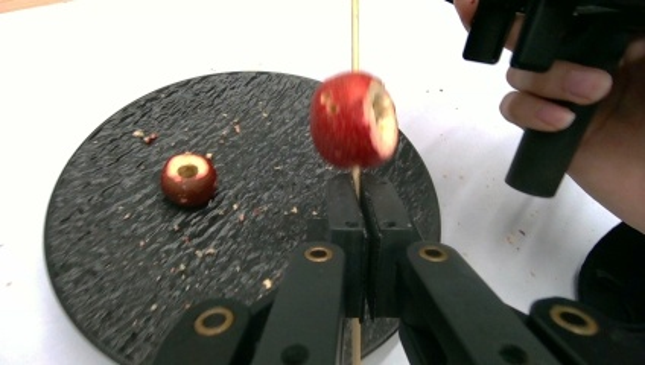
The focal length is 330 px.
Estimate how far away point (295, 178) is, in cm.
21.1
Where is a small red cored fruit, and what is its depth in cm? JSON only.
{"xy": [352, 117], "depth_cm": 8.4}
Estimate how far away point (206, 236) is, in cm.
17.7
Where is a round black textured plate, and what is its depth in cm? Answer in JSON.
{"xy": [146, 256], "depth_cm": 16.2}
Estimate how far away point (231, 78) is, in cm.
24.5
